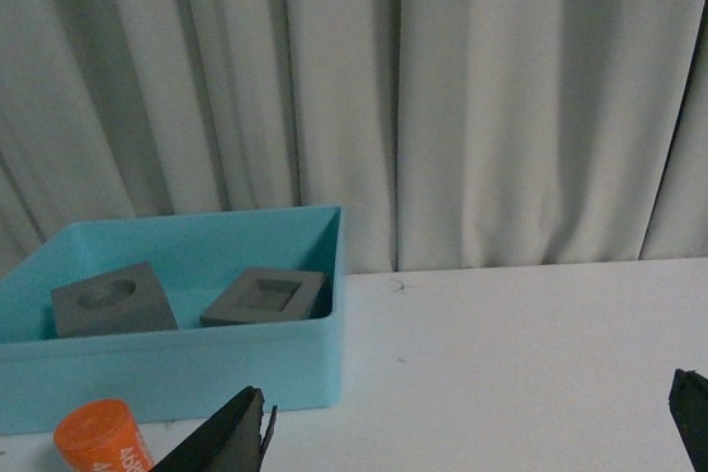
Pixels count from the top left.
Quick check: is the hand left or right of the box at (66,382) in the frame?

Right.

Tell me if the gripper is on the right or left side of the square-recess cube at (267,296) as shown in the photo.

Right.

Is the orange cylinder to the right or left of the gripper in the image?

Left.

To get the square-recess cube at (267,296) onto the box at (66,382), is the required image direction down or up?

Down.

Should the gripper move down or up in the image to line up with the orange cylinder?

Down.

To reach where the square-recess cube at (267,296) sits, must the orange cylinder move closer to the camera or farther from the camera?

Farther.

